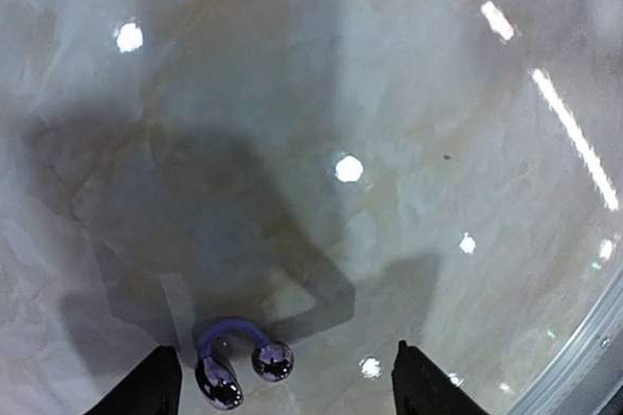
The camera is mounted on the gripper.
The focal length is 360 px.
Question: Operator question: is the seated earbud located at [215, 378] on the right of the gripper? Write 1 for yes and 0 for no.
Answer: 0

